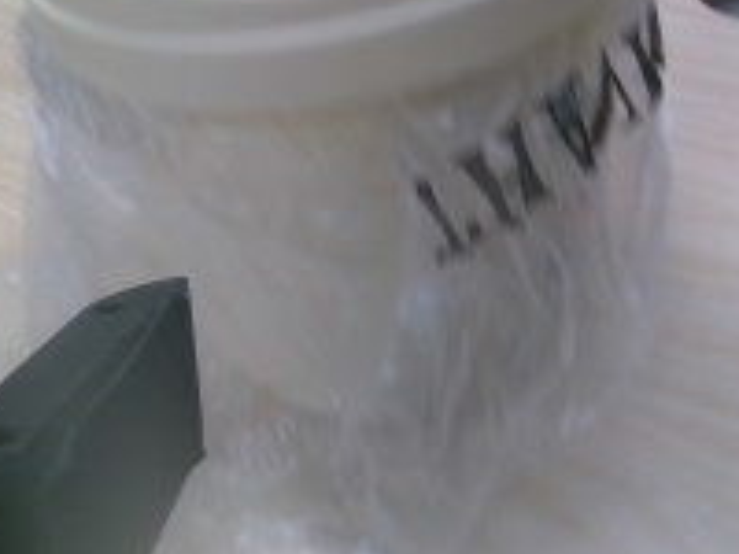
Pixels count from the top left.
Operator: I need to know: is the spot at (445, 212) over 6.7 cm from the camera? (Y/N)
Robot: Y
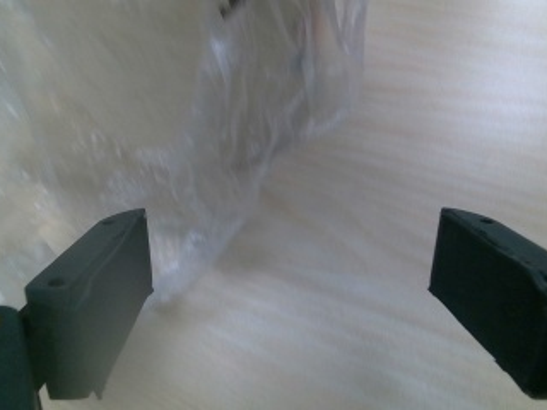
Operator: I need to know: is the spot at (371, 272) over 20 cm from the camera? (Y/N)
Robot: N
